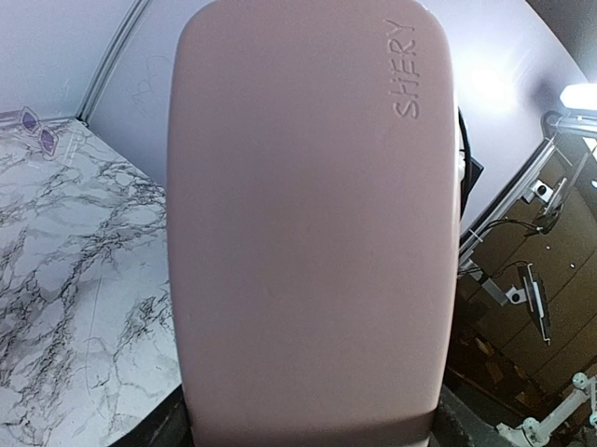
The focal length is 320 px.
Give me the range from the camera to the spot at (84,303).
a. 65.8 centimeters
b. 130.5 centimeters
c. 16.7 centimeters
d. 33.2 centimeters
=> d. 33.2 centimeters
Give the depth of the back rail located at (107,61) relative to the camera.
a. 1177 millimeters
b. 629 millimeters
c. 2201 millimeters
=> b. 629 millimeters
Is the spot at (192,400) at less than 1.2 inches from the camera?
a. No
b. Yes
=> a. No
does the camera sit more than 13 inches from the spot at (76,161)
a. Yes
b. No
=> a. Yes
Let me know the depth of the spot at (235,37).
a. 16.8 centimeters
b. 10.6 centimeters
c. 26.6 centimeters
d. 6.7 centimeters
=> d. 6.7 centimeters
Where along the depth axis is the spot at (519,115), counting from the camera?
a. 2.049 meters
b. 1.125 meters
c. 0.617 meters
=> c. 0.617 meters
